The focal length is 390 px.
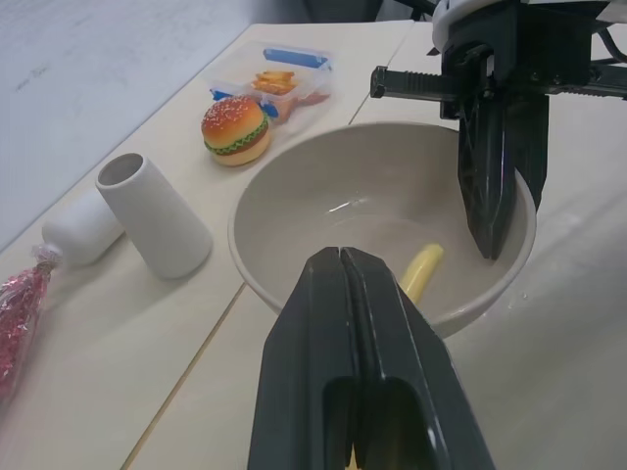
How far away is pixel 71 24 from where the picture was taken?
578 mm

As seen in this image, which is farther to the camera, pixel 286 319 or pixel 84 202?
pixel 84 202

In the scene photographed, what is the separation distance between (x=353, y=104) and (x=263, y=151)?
6.35 inches

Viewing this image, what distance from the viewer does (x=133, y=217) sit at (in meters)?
0.368

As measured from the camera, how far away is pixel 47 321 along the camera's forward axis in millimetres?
439

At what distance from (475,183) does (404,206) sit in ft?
0.190

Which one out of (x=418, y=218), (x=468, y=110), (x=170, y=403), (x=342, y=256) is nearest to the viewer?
(x=342, y=256)

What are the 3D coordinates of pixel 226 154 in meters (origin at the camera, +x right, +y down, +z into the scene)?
(-0.116, -0.113, 0.524)

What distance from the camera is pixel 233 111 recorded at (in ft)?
1.668

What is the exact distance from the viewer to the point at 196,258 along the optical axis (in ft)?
1.368

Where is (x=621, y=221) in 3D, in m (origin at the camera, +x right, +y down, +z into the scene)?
(0.291, -0.014, 0.358)

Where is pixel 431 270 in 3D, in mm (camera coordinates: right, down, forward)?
(51, 14, 164)

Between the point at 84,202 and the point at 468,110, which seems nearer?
the point at 468,110

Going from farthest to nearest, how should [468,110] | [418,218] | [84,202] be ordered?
1. [84,202]
2. [418,218]
3. [468,110]

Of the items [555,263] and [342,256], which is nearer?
[342,256]

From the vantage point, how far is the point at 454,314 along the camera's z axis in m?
0.134

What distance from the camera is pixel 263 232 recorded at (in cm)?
20.7

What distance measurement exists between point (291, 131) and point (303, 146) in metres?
0.356

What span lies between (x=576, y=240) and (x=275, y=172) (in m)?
0.305

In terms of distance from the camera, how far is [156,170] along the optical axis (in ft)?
1.229

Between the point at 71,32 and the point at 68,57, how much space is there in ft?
0.119

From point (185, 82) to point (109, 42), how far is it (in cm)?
15.9

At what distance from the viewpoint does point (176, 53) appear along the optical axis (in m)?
0.735
